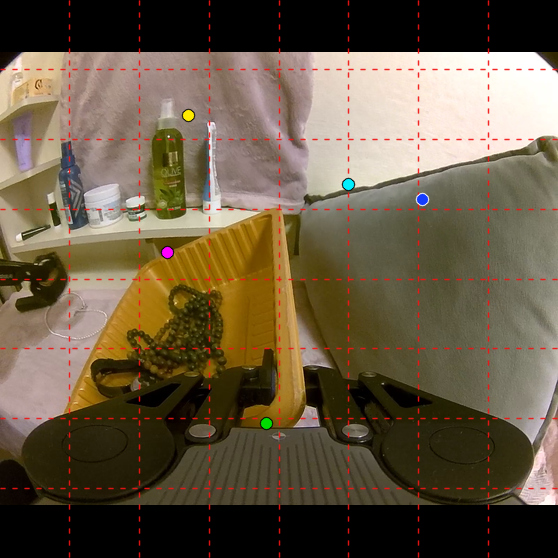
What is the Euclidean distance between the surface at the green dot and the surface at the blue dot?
0.206 m
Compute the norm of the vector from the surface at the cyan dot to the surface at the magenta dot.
0.323 m
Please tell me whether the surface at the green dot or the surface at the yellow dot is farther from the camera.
the surface at the yellow dot
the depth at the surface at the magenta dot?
0.356 m
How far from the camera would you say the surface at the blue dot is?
0.190 m
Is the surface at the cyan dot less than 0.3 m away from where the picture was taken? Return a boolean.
false
